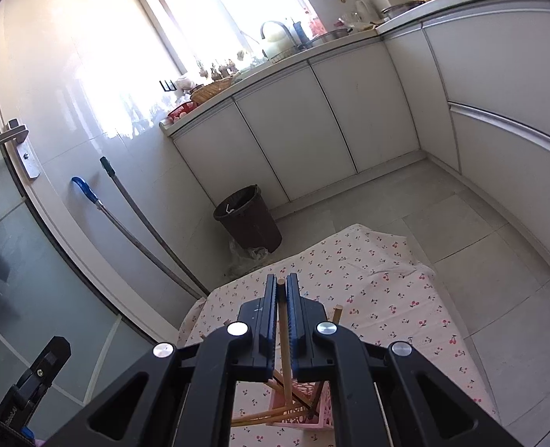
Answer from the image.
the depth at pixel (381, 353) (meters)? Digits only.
0.071
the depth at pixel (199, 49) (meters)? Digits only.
1.414
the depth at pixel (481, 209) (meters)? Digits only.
0.682
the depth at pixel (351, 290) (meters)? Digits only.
0.448
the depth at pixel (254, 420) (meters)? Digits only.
0.215
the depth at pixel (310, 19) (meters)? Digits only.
1.178
